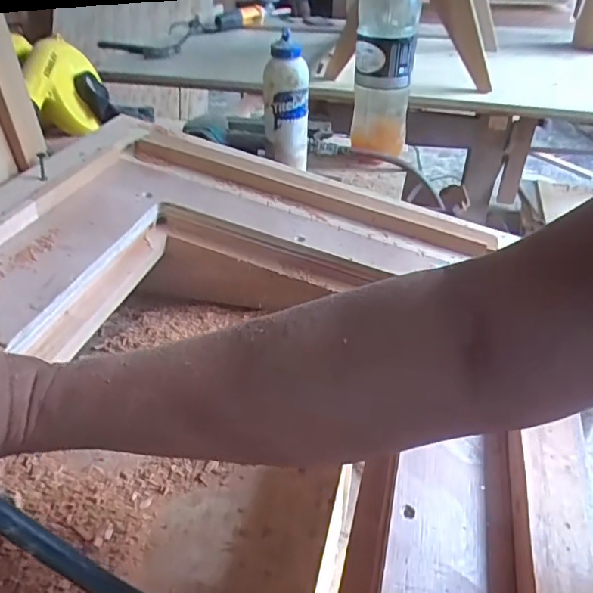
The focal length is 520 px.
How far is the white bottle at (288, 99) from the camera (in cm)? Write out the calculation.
Endpoints: (285, 28), (285, 164)
True size ~ 19.5 cm
Size in pixels = 164 - 28 = 136 px
Distance = focal length * true size / size in pixels = 520 * 19.5 / 136 = 74.6 cm
